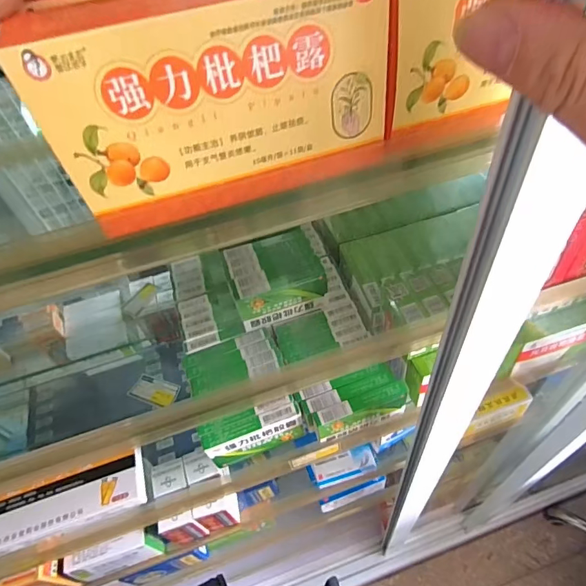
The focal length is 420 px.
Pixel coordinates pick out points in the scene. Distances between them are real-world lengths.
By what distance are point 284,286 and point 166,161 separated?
35.7 cm

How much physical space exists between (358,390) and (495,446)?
624 mm

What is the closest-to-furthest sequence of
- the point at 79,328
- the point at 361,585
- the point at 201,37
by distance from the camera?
the point at 201,37 → the point at 79,328 → the point at 361,585

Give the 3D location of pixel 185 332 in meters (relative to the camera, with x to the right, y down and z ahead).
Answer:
(-0.152, 0.059, 0.619)

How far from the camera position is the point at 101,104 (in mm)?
193

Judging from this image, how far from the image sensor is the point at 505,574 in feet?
3.92

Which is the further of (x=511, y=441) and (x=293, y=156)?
(x=511, y=441)

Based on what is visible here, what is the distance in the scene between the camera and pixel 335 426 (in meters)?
0.52

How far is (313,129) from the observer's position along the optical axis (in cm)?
22.5

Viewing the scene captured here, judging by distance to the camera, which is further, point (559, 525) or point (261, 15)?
point (559, 525)

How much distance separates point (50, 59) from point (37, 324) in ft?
2.63

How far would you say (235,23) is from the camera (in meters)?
0.19

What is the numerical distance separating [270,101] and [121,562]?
2.282ft

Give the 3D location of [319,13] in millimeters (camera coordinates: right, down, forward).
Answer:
(12, -118, 191)

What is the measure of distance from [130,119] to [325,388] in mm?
406

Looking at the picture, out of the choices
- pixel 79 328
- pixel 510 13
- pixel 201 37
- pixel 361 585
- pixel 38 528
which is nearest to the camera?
pixel 510 13

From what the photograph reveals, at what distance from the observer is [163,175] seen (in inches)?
8.69

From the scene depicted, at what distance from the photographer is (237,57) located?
7.64 inches

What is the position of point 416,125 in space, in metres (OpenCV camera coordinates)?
(0.072, -0.095, 0.247)

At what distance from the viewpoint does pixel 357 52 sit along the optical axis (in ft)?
0.68

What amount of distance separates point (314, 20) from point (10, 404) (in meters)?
1.21

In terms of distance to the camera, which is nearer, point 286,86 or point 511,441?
point 286,86

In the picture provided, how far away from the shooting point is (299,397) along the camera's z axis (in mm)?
529
